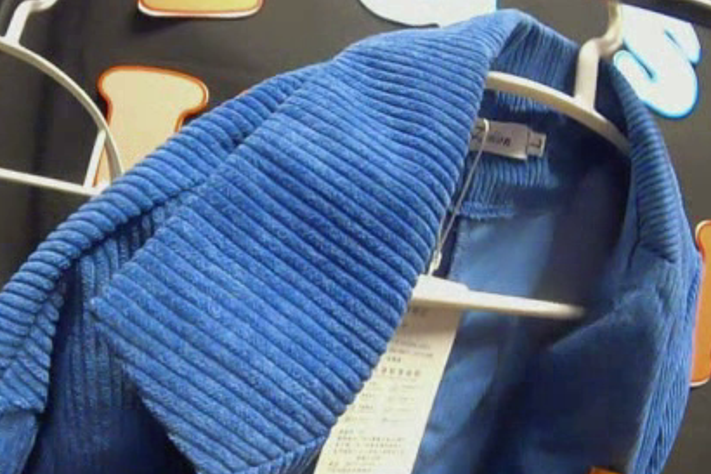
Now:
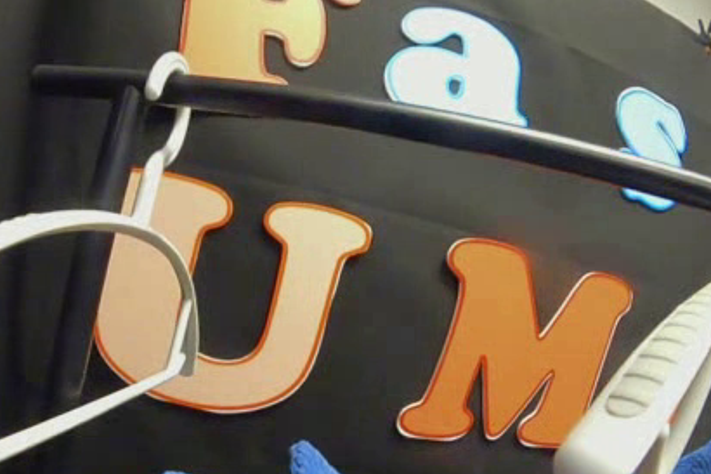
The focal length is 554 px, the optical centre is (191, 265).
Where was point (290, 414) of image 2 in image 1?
hidden
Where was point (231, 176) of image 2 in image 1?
[207, 69]
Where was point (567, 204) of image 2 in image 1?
hidden
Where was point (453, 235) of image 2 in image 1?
hidden
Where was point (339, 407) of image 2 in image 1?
hidden
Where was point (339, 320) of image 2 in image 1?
hidden
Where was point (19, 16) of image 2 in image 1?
out of view
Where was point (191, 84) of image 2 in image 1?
out of view
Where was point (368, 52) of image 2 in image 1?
out of view
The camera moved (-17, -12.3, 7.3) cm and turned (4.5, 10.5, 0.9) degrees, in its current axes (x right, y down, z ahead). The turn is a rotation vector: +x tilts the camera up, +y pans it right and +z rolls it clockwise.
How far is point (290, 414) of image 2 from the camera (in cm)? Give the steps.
Match in image 1: hidden, so can't triangulate
Estimated depth ≈ 68.2 cm
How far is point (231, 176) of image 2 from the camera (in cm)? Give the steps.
Match in image 1: (207, 69)
Lens distortion: too large to triangulate
Estimated depth ≈ 68.5 cm
